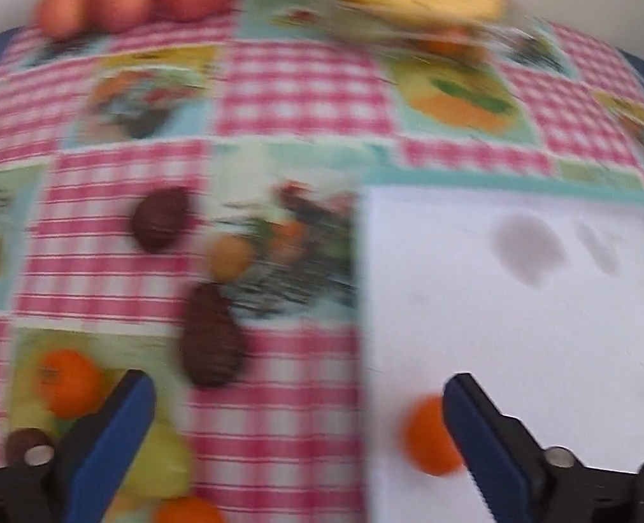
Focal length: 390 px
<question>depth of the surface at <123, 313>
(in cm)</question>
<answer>Roughly 19.4 cm from the viewpoint.</answer>
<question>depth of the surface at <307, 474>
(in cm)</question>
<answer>Roughly 16.8 cm from the viewpoint.</answer>
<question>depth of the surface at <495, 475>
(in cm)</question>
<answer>Roughly 7.6 cm from the viewpoint.</answer>
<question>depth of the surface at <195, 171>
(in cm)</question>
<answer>Roughly 23.2 cm from the viewpoint.</answer>
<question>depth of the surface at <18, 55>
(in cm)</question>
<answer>Roughly 29.4 cm from the viewpoint.</answer>
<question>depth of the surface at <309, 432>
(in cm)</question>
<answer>Roughly 17.7 cm from the viewpoint.</answer>
